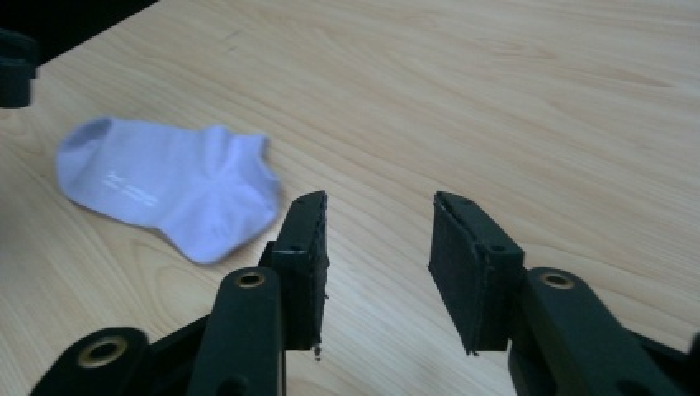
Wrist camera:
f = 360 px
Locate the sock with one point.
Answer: column 164, row 187
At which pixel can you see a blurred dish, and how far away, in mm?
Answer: This image doesn't seem to have a blurred dish in it.
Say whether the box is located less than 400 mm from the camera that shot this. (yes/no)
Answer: The camera can't see the box from here.
